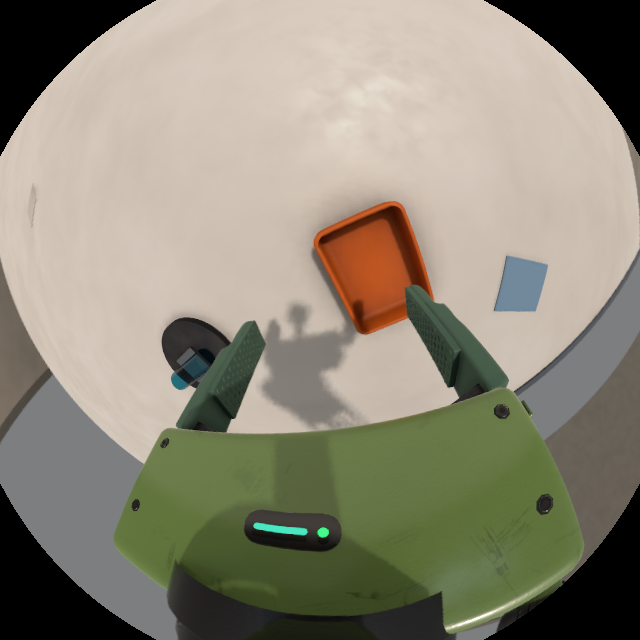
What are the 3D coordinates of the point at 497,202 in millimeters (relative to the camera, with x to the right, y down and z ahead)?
(235, -155, 188)

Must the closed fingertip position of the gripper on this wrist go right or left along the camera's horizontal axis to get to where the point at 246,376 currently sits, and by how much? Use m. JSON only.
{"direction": "left", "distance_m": 0.051}

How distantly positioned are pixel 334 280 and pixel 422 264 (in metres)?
0.097

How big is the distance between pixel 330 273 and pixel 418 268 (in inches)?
3.99

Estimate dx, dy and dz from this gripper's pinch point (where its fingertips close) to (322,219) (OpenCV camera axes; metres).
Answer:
(-0.004, -0.111, 0.078)

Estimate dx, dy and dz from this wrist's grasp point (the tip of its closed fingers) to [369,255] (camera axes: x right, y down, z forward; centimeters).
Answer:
(5.0, -7.3, 9.1)

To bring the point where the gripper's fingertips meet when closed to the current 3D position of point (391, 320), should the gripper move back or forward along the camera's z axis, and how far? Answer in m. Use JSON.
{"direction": "forward", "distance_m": 0.099}

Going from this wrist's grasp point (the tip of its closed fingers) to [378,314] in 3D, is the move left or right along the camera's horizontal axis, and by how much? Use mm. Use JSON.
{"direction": "right", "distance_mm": 67}

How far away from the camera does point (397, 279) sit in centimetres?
24.8

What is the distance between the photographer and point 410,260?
0.234m

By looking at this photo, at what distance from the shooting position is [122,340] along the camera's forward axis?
33.7 centimetres

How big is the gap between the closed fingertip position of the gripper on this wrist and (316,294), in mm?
128

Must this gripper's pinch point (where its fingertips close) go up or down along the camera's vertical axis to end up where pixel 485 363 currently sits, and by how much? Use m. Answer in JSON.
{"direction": "down", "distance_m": 0.017}

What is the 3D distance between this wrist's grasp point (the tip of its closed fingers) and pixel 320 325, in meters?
0.145

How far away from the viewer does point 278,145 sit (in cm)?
18.3

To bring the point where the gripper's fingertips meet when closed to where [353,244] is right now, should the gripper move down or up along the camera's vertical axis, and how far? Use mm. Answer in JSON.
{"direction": "up", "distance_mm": 84}

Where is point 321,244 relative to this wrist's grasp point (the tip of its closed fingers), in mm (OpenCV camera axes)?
(-5, -82, 83)

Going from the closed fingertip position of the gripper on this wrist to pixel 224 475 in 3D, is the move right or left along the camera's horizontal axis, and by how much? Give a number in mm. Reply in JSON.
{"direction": "left", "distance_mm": 30}

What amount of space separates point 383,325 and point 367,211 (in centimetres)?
12.9

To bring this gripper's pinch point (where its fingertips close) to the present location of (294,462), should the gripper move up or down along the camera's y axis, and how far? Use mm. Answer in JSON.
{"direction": "down", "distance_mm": 33}
